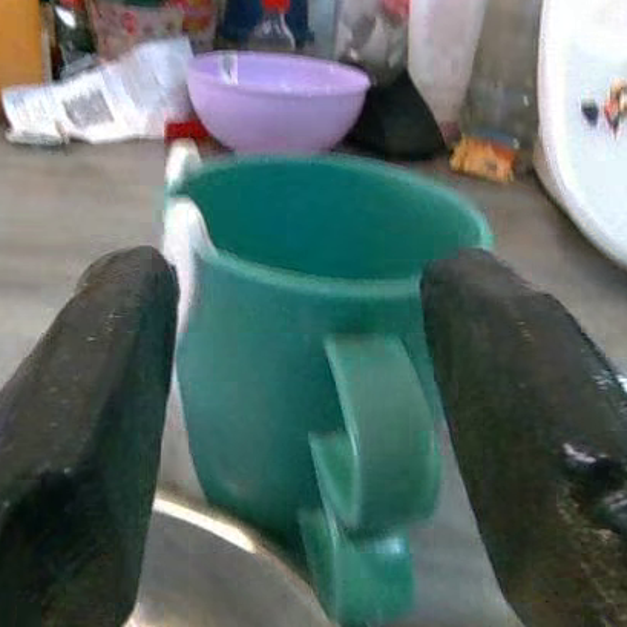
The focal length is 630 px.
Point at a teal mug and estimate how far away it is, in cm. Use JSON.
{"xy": [322, 350], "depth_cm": 12.7}
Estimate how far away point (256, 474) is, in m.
0.145
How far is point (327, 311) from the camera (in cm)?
12.4
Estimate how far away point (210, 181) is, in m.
0.188
